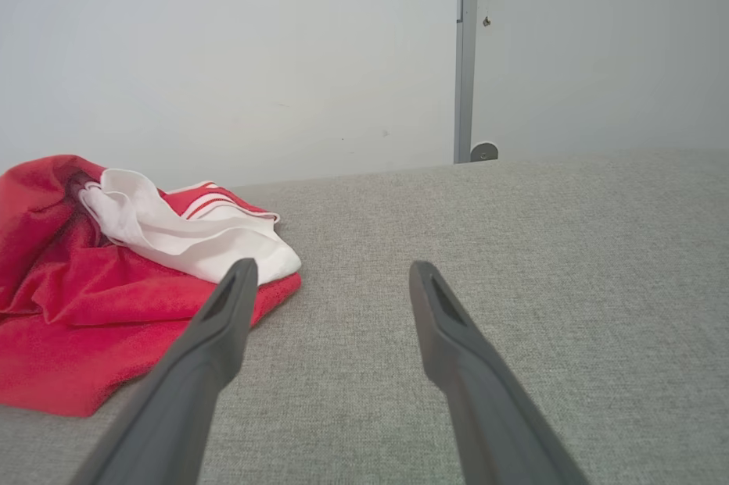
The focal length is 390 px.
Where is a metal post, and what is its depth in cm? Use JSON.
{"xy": [464, 40], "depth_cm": 54.8}
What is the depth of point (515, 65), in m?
0.595
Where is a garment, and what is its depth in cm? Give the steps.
Position in the image: (48, 313)
Opposite edges: (49, 412), (86, 160)
Apparent span = sqrt((86 - 49)^2 + (412 - 160)^2) = 255 px
Physical span ≈ 14.1 cm
Depth = focal length * physical span / apparent span = 390 * 14.1 / 255 = 21.6 cm
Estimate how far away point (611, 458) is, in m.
0.139
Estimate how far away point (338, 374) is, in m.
0.185
